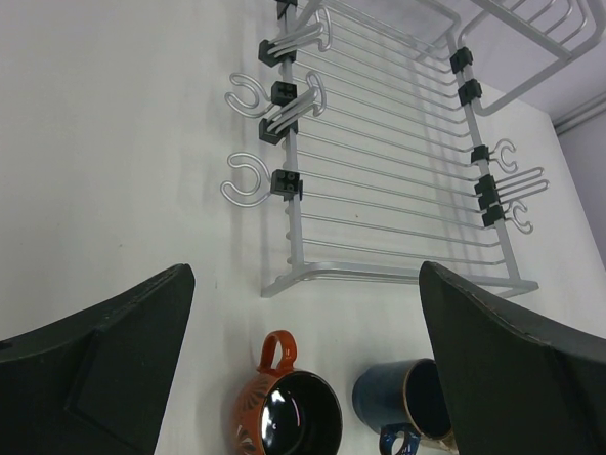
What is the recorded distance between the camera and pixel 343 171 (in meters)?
0.486

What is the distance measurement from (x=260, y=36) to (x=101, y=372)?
49.3cm

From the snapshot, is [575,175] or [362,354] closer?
[362,354]

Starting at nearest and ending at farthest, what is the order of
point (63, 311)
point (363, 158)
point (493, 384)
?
point (493, 384) < point (63, 311) < point (363, 158)

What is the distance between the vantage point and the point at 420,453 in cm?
40.1

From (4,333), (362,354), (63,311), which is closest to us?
(4,333)

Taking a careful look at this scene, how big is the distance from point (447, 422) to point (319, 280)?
0.170m

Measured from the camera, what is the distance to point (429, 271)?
0.138 meters

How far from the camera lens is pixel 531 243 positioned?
2.114 feet

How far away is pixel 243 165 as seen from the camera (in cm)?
38.6

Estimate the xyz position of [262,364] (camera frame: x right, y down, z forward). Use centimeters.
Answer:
(-3.3, 11.2, 32.9)

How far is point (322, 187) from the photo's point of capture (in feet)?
1.514

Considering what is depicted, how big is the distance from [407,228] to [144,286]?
432 mm

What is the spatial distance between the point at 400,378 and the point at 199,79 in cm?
35.6

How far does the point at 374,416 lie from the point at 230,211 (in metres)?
0.227

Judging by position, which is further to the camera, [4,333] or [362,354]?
[362,354]

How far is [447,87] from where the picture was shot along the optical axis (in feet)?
2.249

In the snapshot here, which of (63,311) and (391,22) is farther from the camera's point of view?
(391,22)

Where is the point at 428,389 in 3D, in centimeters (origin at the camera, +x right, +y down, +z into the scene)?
(11.3, 14.6, 36.1)

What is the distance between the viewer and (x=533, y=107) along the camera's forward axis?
2.757ft

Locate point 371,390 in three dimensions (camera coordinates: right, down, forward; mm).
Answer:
(60, 145, 356)

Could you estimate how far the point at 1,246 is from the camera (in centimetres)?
28.6

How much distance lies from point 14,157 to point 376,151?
0.395m
